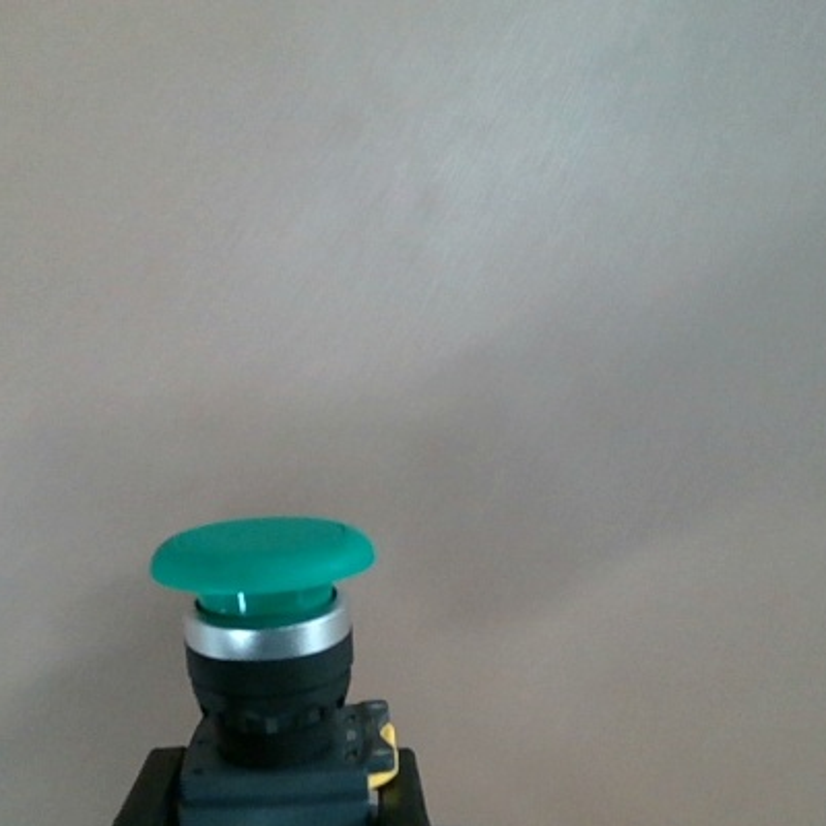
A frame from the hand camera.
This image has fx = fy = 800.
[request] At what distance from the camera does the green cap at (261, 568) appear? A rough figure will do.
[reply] about 5 in
